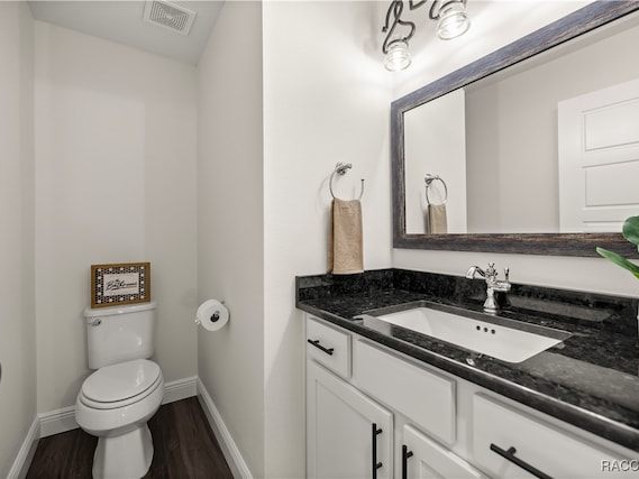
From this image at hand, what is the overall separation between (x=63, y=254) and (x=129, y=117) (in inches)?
37.9

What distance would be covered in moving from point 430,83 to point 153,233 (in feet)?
6.35

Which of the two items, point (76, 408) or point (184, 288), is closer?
point (76, 408)

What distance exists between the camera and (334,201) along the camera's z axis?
1387 millimetres

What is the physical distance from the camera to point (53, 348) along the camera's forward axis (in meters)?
1.92

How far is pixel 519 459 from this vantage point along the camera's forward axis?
0.58 meters

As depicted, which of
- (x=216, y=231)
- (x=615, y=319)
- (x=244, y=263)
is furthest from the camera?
(x=216, y=231)

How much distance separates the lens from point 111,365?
1.86 m

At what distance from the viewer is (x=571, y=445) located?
0.52 meters

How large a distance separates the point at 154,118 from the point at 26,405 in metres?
1.83

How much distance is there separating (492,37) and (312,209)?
37.9 inches

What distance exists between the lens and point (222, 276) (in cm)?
178

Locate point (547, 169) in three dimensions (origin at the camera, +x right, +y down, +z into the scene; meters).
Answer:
(0.79, -0.24, 1.08)

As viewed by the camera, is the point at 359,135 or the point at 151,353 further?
the point at 151,353

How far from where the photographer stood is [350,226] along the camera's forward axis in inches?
55.4

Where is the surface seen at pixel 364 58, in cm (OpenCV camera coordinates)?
(22, -89, 155)

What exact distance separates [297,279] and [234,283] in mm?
435

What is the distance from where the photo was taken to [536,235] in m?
1.10

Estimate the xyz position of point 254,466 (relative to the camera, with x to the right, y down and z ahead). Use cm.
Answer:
(-28, 98, 137)

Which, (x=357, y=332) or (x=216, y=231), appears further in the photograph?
(x=216, y=231)

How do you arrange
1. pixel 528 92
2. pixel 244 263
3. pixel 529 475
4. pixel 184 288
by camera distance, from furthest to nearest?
pixel 184 288
pixel 244 263
pixel 528 92
pixel 529 475

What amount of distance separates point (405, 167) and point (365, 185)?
8.9 inches

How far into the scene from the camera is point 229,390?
169 centimetres
